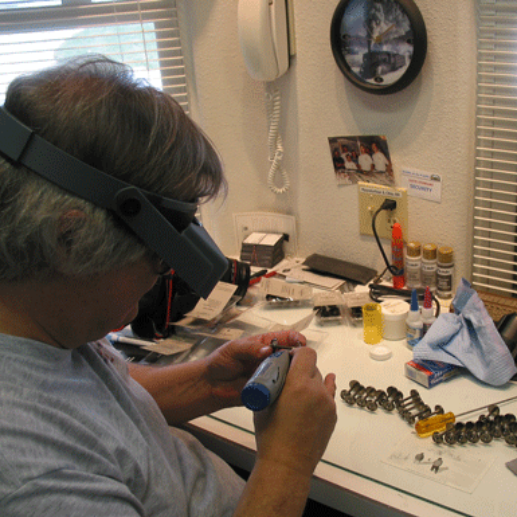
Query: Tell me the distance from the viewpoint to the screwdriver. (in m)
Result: 1.5 meters
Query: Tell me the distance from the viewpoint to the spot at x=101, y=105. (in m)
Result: 1.1 meters
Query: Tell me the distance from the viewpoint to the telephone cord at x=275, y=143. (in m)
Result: 2.1 meters
